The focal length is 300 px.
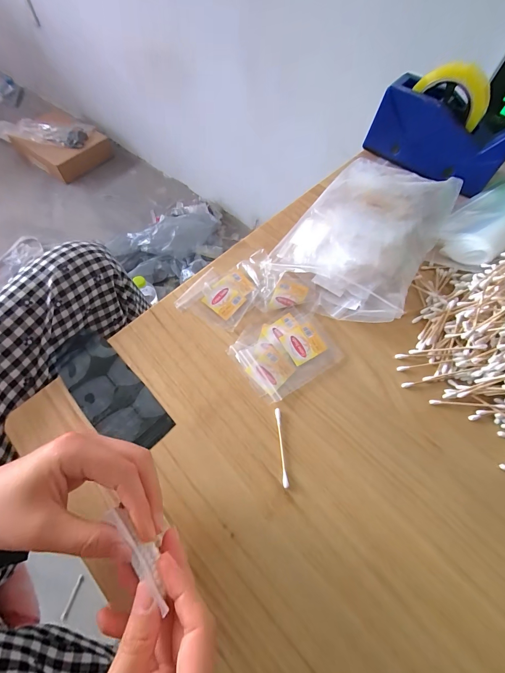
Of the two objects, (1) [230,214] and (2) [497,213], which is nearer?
(2) [497,213]

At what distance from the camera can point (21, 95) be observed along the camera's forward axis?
54.52 inches

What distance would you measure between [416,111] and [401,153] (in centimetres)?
5.7

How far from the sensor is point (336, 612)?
25.5 cm

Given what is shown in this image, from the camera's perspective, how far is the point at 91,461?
0.658ft

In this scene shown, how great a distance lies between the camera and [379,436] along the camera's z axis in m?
0.315

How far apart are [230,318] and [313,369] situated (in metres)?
0.113

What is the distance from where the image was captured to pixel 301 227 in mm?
398

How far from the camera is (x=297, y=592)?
0.848 feet

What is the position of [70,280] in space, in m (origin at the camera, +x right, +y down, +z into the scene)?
(-0.218, -0.068, 0.347)

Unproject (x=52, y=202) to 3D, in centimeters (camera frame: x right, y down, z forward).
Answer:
(-80.7, -54.3, 114.4)

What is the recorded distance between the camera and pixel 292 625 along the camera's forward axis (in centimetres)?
25.1

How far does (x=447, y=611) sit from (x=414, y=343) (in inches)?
9.36

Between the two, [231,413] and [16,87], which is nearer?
[231,413]

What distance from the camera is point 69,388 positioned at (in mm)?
318

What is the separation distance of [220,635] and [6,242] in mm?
1285

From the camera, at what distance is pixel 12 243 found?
101.2cm

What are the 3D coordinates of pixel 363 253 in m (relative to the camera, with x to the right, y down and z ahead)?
(0.129, -0.098, 0.347)

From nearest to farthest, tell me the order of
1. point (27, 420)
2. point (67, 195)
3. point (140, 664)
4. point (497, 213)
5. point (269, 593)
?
1. point (140, 664)
2. point (269, 593)
3. point (27, 420)
4. point (497, 213)
5. point (67, 195)

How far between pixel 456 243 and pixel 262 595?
0.444 metres

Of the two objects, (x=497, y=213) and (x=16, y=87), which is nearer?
(x=497, y=213)

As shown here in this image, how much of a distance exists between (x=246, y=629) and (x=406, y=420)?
229 mm

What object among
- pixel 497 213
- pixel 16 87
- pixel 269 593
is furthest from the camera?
pixel 16 87
